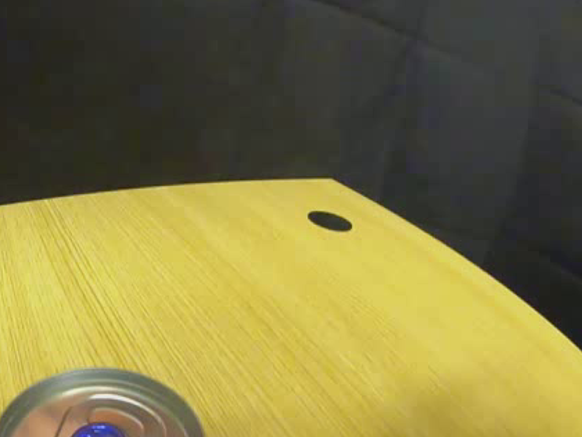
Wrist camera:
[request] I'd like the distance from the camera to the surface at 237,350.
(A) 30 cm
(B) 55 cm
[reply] A
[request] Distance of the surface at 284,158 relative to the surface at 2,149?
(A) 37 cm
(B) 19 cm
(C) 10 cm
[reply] A
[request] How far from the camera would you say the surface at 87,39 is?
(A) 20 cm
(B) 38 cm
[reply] B
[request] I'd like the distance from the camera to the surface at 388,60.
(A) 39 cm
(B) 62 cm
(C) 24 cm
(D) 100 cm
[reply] B
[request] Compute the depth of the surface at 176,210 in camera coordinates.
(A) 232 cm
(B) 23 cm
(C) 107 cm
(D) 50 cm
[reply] D
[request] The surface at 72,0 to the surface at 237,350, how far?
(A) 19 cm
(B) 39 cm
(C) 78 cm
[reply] B
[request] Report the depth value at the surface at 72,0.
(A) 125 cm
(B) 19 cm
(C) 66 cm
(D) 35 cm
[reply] D
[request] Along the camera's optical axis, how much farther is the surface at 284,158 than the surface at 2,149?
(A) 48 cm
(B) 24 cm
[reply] B
